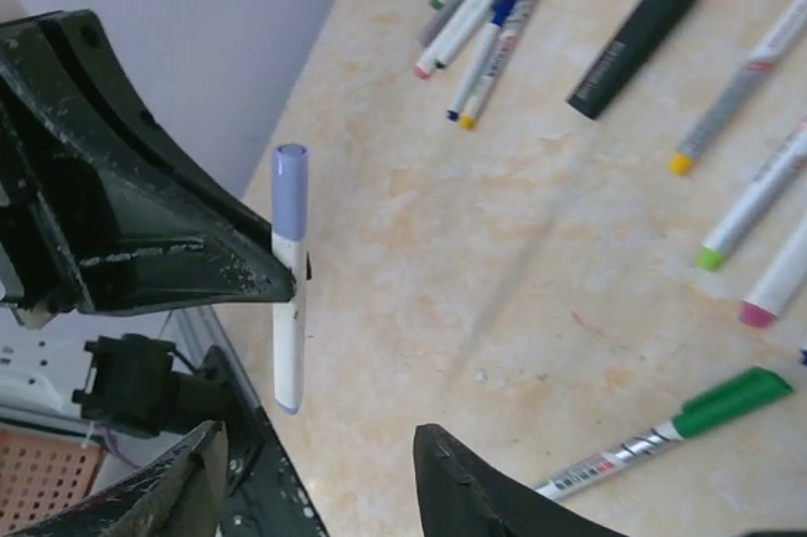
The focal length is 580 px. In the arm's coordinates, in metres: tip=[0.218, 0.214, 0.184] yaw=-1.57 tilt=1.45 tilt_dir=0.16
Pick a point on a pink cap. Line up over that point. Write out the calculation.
Pink cap: at (753, 316)
Spot straight below the gripper: (651, 516)
Offset right in the picture ≈ 0.064 m
Offset up in the picture ≈ 0.066 m
Picture right, in the arm's axes = (cos(yaw), sin(yaw)) = (cos(-1.57), sin(-1.57)) = (0.001, -1.000)
Picture up, in the arm's axes = (-sin(yaw), cos(yaw)) = (1.000, 0.001)
Move = offset right × picture right + offset up × picture up = 0.064 × (0.001, -1.000) + 0.066 × (1.000, 0.001) = (0.066, -0.064) m
Target = tip + move = (0.218, 0.214) + (0.066, -0.064) = (0.284, 0.150) m
Length of the move = √(0.066² + (-0.064)²) = 0.092 m
Lined up already (within 0.02 m)? 0.092 ≥ 0.02, so no
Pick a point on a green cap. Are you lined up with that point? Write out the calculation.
Green cap: at (756, 388)
Spot straight below the gripper: (651, 516)
Offset right in the picture ≈ 0.056 m
Offset up in the picture ≈ 0.037 m
Picture right, in the arm's axes = (cos(yaw), sin(yaw)) = (cos(-1.57), sin(-1.57)) = (0.001, -1.000)
Picture up, in the arm's axes = (-sin(yaw), cos(yaw)) = (1.000, 0.001)
Move = offset right × picture right + offset up × picture up = 0.056 × (0.001, -1.000) + 0.037 × (1.000, 0.001) = (0.037, -0.056) m
Target = tip + move = (0.218, 0.214) + (0.037, -0.056) = (0.255, 0.158) m
Length of the move = √(0.037² + (-0.056)²) = 0.067 m
Lined up (within 0.02 m)? 0.067 ≥ 0.02, so no
